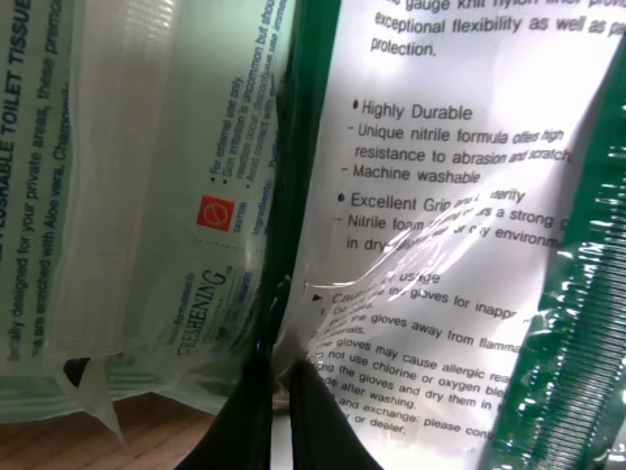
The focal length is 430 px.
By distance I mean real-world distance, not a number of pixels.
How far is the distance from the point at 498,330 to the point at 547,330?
1.0 centimetres

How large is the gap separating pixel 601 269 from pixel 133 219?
9.4cm

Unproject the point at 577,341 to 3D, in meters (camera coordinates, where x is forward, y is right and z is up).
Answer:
(0.095, 0.057, -0.023)

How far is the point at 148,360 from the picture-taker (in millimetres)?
84

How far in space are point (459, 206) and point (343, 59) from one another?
38mm

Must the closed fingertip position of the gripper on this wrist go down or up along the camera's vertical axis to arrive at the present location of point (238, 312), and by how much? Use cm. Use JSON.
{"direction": "up", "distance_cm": 1.8}

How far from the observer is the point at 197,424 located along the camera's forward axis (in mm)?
94

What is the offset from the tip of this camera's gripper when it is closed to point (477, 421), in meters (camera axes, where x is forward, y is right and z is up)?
(0.005, 0.046, -0.009)

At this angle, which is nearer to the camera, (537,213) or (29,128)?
(29,128)

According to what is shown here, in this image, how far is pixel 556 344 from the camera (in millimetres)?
95

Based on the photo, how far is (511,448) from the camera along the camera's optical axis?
103mm

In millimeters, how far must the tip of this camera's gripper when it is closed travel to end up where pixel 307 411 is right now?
25

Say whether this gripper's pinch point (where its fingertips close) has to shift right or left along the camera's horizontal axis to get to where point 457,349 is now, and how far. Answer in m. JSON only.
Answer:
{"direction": "right", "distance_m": 0.039}

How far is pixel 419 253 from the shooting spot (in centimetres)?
9.0

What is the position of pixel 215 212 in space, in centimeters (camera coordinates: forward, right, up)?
(8.0, -1.9, 0.4)

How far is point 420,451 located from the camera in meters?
0.103

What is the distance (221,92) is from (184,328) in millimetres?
47

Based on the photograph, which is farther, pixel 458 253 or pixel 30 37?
pixel 458 253

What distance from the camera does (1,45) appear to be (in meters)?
0.063

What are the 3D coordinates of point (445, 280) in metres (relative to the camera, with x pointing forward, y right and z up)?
(0.091, 0.028, -0.009)

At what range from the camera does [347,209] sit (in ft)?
0.287

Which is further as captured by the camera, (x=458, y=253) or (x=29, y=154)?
(x=458, y=253)

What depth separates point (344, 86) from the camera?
8.3cm

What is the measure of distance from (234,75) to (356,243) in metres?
0.041

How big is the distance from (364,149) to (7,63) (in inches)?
2.50
